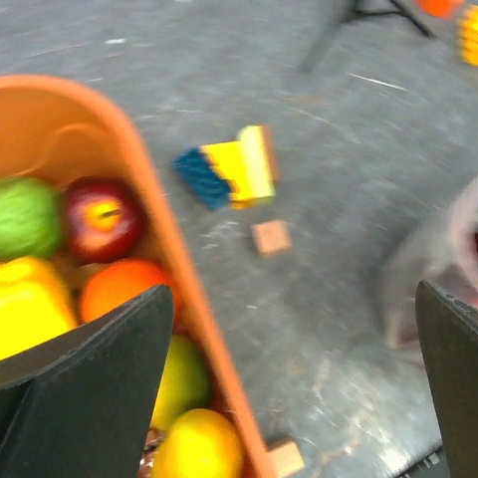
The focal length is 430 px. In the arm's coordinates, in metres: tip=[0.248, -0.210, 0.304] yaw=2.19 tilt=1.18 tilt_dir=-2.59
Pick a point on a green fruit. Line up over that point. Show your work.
Green fruit: pixel (8, 226)
Going straight down, the gripper lands at: (245, 343)
Gap right in the picture ≈ -0.189 m
Gap up in the picture ≈ 0.081 m
Picture right, in the arm's axes = (cos(yaw), sin(yaw)) = (cos(2.19), sin(2.19)) = (-0.580, 0.814)
Picture up, in the arm's axes = (-sin(yaw), cos(yaw)) = (-0.814, -0.580)
Move = gap right × picture right + gap up × picture up = -0.189 × (-0.580, 0.814) + 0.081 × (-0.814, -0.580) = (0.044, -0.201) m
Goal = tip + move = (0.248, -0.210) + (0.044, -0.201) = (0.292, -0.411) m
Distance to move = √(0.044² + (-0.201)²) = 0.206 m
Lined up before the move (within 0.02 m)? 0.206 ≥ 0.02, so no
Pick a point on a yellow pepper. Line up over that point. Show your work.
Yellow pepper: pixel (17, 303)
Going straight down, the gripper lands at: (245, 343)
Gap right in the picture ≈ -0.166 m
Gap up in the picture ≈ 0.020 m
Picture right, in the arm's axes = (cos(yaw), sin(yaw)) = (cos(2.19), sin(2.19)) = (-0.580, 0.814)
Picture up, in the arm's axes = (-sin(yaw), cos(yaw)) = (-0.814, -0.580)
Move = gap right × picture right + gap up × picture up = -0.166 × (-0.580, 0.814) + 0.020 × (-0.814, -0.580) = (0.080, -0.147) m
Goal = tip + move = (0.248, -0.210) + (0.080, -0.147) = (0.328, -0.357) m
Distance to move = √(0.080² + (-0.147)²) = 0.167 m
Lined up before the move (within 0.02 m)? 0.167 ≥ 0.02, so no
